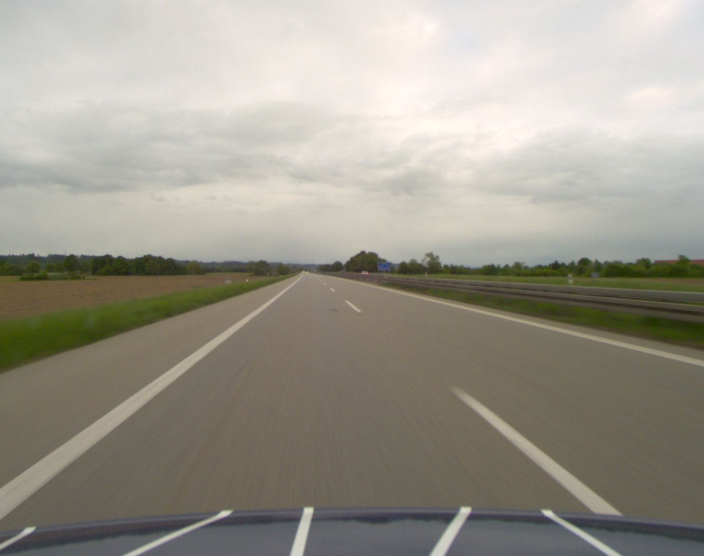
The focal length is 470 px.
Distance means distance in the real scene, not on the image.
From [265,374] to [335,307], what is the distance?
12892 millimetres

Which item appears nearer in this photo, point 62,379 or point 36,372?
point 62,379

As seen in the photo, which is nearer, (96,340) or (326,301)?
(96,340)

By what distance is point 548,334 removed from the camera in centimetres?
1148

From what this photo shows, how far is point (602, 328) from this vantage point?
1134 centimetres

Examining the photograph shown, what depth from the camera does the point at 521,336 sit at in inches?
445

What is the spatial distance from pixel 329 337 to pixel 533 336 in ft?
15.4

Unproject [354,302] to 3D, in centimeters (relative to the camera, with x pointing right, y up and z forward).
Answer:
(0, -120, 2275)

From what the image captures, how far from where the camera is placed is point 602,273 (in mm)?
39783

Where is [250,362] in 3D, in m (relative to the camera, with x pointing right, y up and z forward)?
(-1.96, -1.58, 8.60)

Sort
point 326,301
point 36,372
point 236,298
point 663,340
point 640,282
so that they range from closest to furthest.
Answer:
point 36,372
point 663,340
point 326,301
point 236,298
point 640,282

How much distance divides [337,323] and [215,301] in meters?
12.5

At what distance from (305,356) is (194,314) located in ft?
36.1

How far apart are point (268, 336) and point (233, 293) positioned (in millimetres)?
19968

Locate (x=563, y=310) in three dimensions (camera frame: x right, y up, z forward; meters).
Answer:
(6.44, -1.00, 15.14)

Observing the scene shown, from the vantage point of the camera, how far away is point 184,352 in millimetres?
9754

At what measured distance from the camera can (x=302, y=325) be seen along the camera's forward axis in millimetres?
14006

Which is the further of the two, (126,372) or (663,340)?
(663,340)

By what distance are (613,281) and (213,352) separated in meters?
36.3

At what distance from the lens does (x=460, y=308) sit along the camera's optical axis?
1858cm

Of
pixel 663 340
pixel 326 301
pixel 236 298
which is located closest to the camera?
pixel 663 340

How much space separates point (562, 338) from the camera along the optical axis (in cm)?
1083

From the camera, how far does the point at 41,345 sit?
9.06 m
